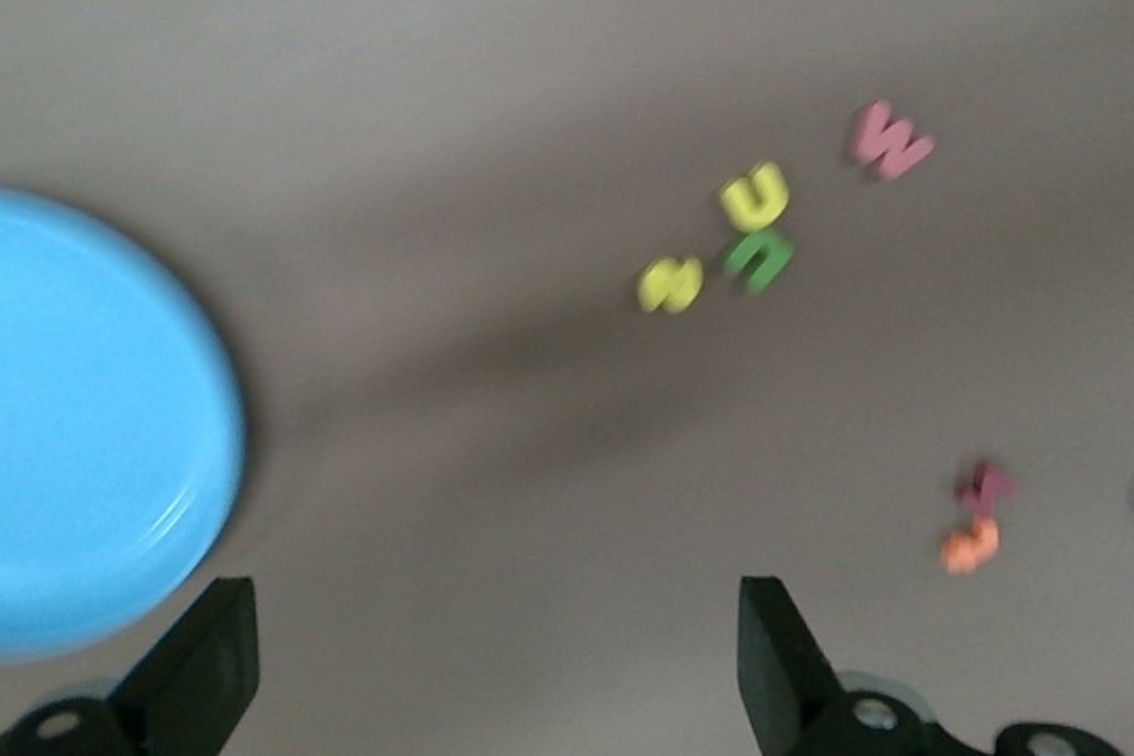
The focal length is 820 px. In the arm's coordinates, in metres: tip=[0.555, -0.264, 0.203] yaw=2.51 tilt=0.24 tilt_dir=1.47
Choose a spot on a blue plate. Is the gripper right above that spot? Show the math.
Blue plate: at (60, 425)
Spot straight below the gripper: (470, 292)
Error right in the image ≈ -0.178 m
Error up in the image ≈ -0.047 m
Image right, in the arm's axes = (cos(yaw), sin(yaw)) = (cos(2.51), sin(2.51)) = (-0.807, 0.590)
Image up, in the arm's axes = (-sin(yaw), cos(yaw)) = (-0.590, -0.807)
Move = error right × image right + error up × image up = -0.178 × (-0.807, 0.590) + (-0.047) × (-0.590, -0.807) = (0.171, -0.067) m
Goal = tip + move = (0.555, -0.264) + (0.171, -0.067) = (0.726, -0.331) m
Distance to move = √(0.171² + (-0.067)²) = 0.184 m
Lined up (within 0.02 m)? 0.184 ≥ 0.02, so no
